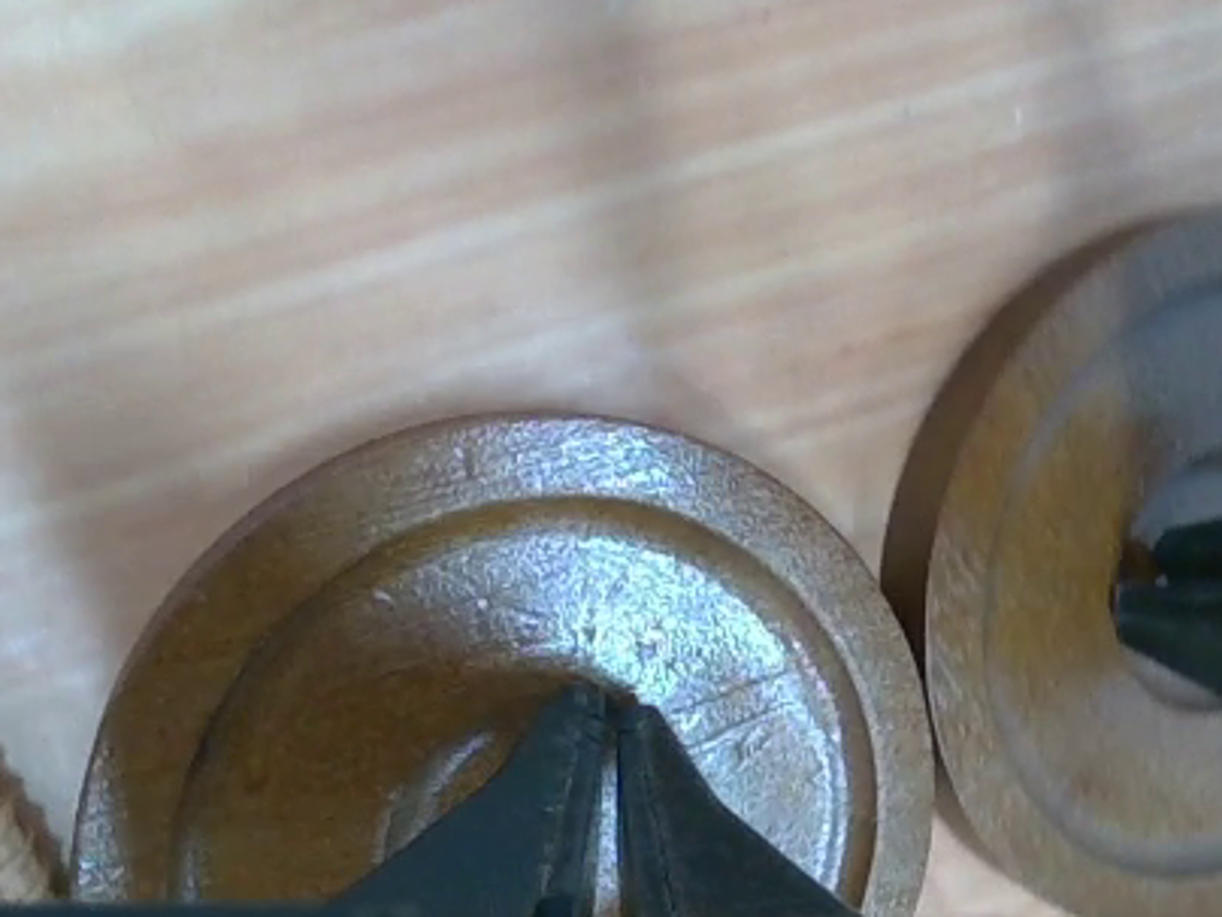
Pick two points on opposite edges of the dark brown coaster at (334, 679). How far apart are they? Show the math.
Actual span ≈ 9.8 cm
Edges: (133, 652), (913, 673)
Span in pixels = √((913 - 133)² + (673 - 652)²) = 780 px
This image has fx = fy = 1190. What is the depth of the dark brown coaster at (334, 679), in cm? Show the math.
Depth = focal length · actual span / span in pixels = 1190 · 9.8 / 780 = 15.0 cm
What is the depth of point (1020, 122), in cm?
16.0
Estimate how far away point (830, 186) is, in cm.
15.3
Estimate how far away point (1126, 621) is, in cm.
16.6
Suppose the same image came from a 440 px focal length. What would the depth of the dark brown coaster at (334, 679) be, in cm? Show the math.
Depth = focal length · actual span / span in pixels = 440 · 9.8 / 780 = 5.5 cm
